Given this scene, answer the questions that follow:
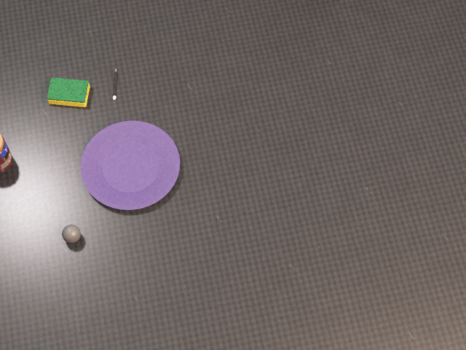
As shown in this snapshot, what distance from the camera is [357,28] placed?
92.88 inches

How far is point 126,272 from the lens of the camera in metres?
2.067

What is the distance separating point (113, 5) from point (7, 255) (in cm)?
73.0

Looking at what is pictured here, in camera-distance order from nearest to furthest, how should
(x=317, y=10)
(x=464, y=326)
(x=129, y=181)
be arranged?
(x=464, y=326) < (x=129, y=181) < (x=317, y=10)

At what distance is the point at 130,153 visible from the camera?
86.35 inches

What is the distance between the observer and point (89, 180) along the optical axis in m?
2.151

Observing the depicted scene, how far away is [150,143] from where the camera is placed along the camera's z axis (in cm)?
220.3

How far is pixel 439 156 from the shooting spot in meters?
2.199

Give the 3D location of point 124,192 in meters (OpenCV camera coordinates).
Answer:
(-0.259, 0.042, 2.147)

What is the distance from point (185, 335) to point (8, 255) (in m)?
0.453

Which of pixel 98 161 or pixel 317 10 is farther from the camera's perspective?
pixel 317 10

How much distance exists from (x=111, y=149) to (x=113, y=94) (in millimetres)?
154

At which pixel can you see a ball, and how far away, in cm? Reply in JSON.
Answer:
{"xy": [71, 233], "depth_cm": 206.3}

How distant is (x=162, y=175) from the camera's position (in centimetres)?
216.4

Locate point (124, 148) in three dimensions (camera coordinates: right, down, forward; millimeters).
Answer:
(-263, -65, 2199)

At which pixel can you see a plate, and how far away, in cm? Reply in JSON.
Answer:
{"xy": [129, 165], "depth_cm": 218.0}

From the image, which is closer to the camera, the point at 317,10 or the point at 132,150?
the point at 132,150

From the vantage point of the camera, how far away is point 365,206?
214.1 centimetres

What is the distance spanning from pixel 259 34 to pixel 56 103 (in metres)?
0.550
